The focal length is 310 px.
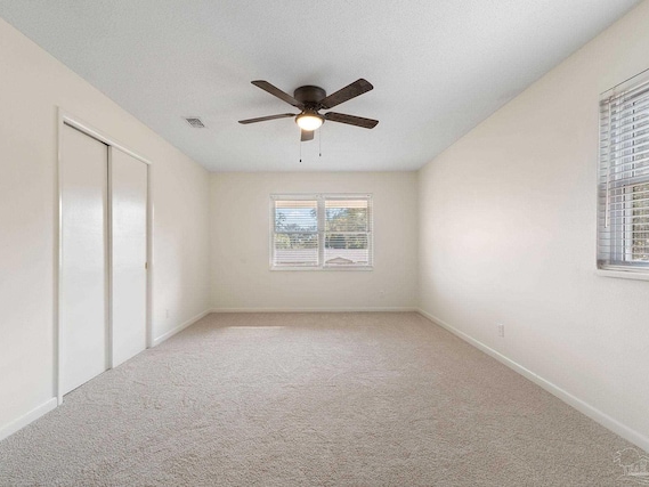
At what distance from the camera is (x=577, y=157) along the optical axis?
2.27m

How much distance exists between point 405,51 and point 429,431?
2.51 metres

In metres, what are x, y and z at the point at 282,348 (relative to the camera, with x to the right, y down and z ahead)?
(-0.49, 1.20, 3.56)

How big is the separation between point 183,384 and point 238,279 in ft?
9.72

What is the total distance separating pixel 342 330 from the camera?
4.36 meters

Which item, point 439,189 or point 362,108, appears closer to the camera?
point 362,108

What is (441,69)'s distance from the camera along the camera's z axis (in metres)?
2.41

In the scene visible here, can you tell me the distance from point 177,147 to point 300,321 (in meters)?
3.06

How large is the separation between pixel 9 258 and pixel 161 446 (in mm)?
1475

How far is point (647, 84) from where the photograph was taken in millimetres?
1868

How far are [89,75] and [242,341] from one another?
3024mm

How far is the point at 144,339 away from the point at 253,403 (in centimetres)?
195

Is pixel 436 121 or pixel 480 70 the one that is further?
pixel 436 121

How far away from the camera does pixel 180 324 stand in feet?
14.2

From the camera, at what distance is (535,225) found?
2690 millimetres

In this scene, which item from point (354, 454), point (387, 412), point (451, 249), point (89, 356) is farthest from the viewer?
point (451, 249)

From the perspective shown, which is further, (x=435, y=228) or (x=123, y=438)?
(x=435, y=228)

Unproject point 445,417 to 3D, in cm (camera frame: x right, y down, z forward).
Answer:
(80, 117, 212)

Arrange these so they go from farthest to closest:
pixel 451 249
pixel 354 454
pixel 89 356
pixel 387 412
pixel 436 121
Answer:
1. pixel 451 249
2. pixel 436 121
3. pixel 89 356
4. pixel 387 412
5. pixel 354 454

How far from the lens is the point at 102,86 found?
256cm

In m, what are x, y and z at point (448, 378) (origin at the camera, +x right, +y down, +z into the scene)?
(1.08, 1.18, 2.78)

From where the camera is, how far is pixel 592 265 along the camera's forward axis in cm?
217

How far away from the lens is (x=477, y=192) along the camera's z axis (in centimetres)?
364
